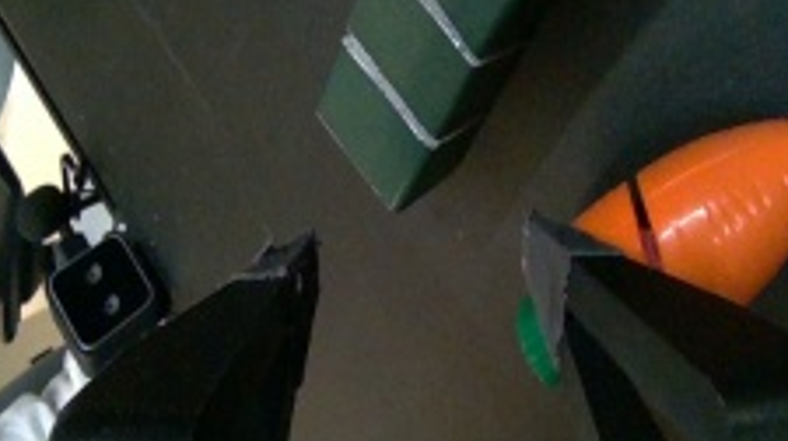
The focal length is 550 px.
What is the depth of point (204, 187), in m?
0.290
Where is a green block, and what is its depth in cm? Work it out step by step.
Pixel: (397, 19)
Opposite edges: (389, 81), (448, 16)
Size in pixels = sqrt((448 - 389)^2 + (81 - 16)^2) = 88 px
Physical size: about 2.2 cm
Distance from the camera = focal length * physical size / size in pixels = 550 * 2.2 / 88 = 13.8 cm
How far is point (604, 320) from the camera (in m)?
0.101
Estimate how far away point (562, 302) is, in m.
0.122
